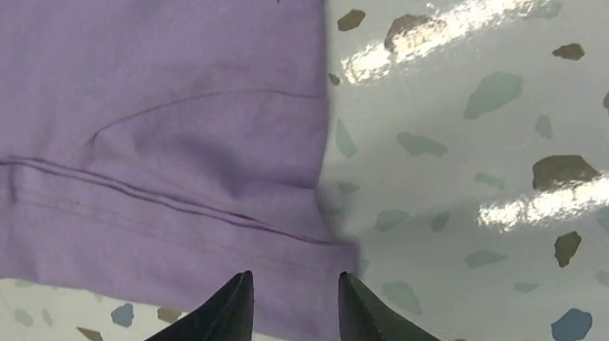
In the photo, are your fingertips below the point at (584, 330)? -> nope
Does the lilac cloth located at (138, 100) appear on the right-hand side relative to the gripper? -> nope
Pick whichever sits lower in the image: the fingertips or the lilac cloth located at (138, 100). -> the fingertips
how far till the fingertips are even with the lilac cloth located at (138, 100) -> ~89 millimetres
